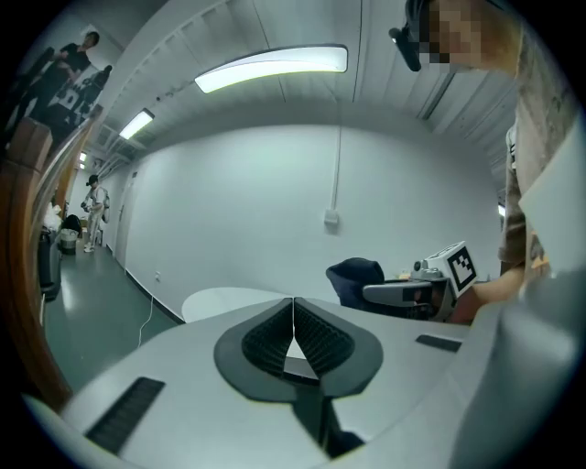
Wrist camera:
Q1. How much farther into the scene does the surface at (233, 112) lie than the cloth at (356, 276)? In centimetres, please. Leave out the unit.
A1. 114.1

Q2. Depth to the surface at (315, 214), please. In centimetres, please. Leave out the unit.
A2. 95.7

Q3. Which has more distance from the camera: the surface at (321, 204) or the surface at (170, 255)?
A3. surface at (170, 255)

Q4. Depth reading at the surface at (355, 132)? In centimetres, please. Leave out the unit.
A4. 100.0

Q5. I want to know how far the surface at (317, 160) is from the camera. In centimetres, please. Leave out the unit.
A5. 101.9

